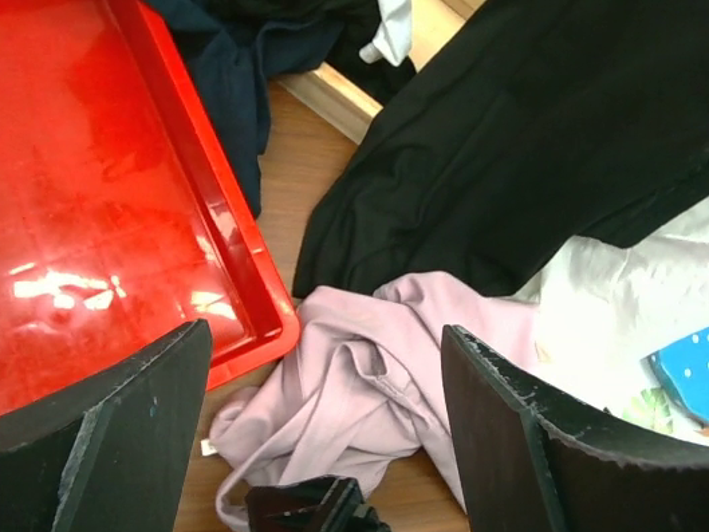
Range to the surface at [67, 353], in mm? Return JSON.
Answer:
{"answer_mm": 389}
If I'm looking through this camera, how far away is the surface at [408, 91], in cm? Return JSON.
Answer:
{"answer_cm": 46.6}
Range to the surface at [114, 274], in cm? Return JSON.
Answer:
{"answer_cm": 41.2}
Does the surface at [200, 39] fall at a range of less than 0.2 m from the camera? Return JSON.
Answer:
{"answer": false}
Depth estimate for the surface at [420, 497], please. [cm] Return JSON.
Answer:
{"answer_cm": 45.2}
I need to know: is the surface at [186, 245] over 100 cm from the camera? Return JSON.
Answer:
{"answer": false}
